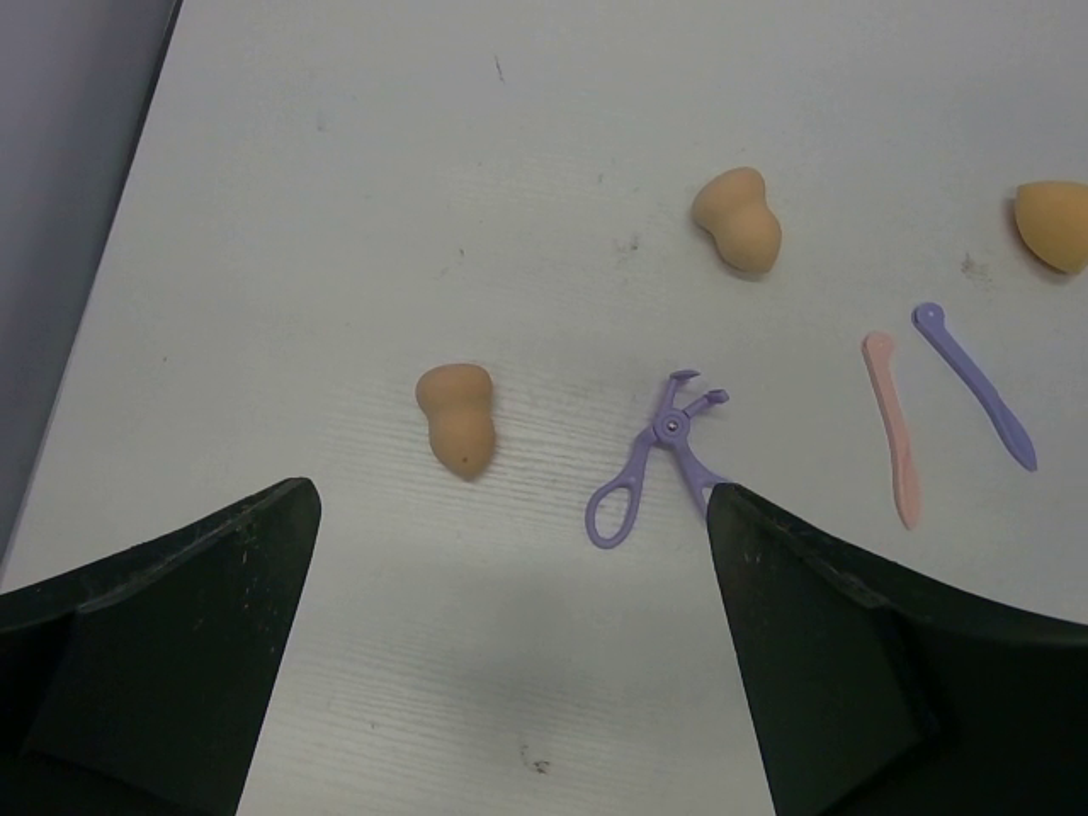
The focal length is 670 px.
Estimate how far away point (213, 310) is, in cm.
35.8
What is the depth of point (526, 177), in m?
0.373
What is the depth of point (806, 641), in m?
0.097
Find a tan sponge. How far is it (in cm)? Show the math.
Location: (458, 419)
Edges: (451, 364), (464, 480)
Span in the image = √((464 - 451)² + (480 - 364)²) = 117 px
Real span ≈ 5.8 cm
Depth = focal length × real span / span in the image = 670 × 5.8 / 117 = 33.2 cm
